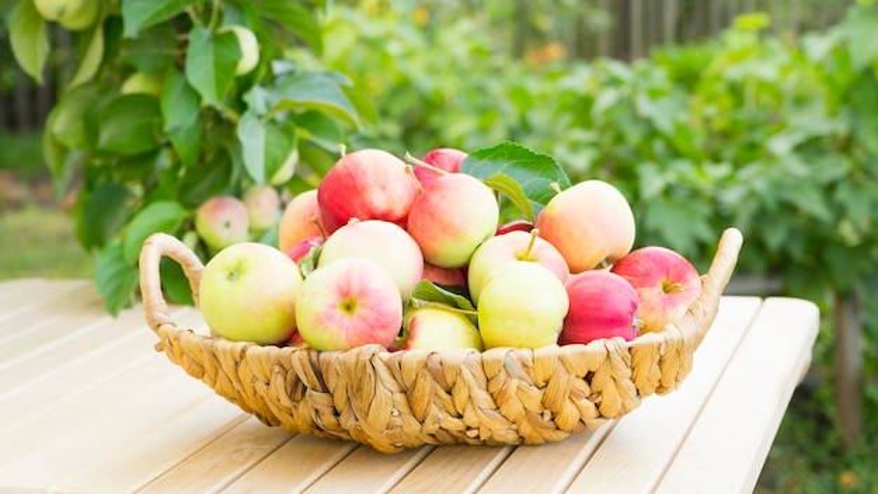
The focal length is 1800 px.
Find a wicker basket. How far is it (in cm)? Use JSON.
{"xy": [431, 376], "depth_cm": 109.5}
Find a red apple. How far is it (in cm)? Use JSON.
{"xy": [348, 306], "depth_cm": 111.9}
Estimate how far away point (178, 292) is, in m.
1.67
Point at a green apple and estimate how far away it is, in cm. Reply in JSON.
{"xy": [250, 294], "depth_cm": 114.3}
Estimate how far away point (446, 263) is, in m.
1.20
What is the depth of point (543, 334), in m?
1.12
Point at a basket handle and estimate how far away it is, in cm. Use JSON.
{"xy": [716, 282], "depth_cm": 116.3}
